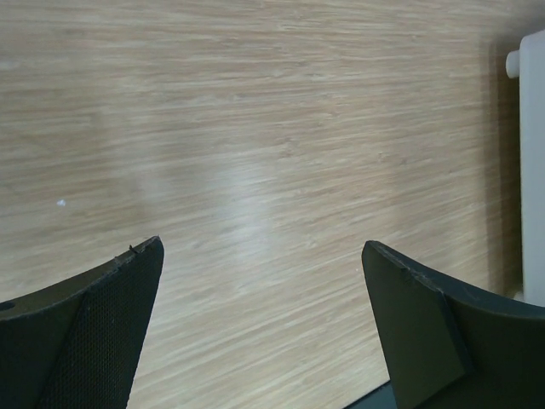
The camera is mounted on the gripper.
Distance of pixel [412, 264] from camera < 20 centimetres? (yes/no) Yes.
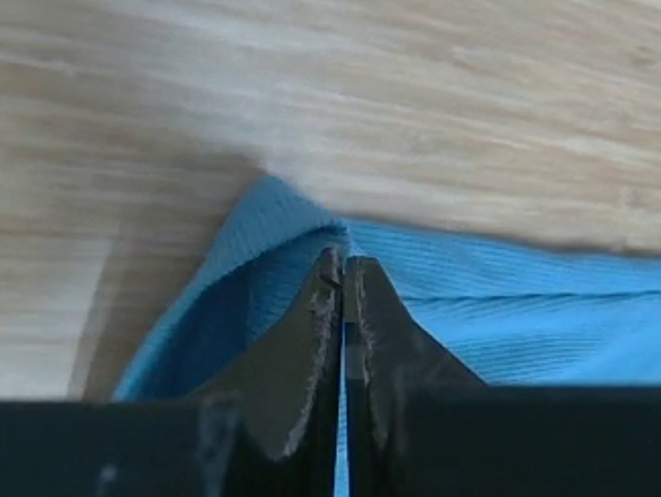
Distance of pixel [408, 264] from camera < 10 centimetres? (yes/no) No.
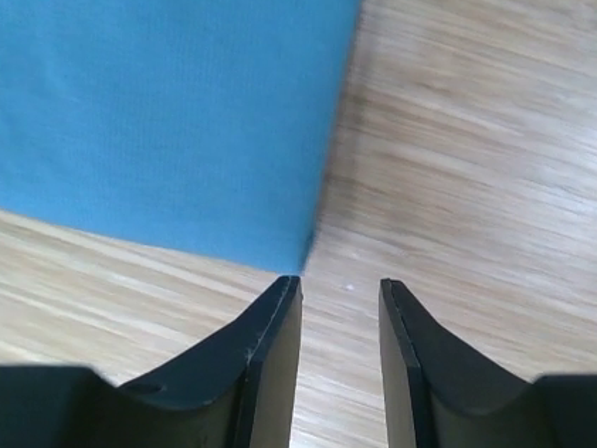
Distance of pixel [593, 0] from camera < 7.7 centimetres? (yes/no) No.
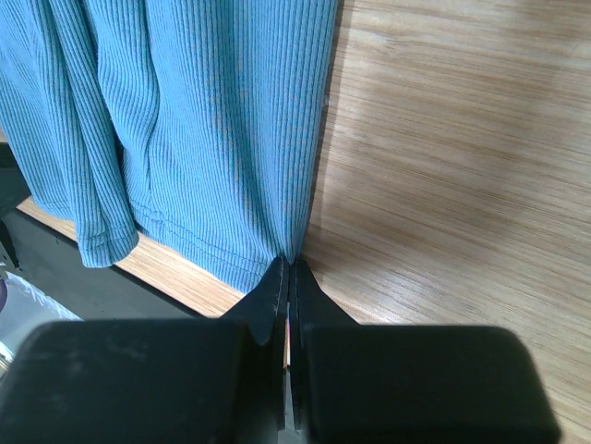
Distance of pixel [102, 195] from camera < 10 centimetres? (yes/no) No.
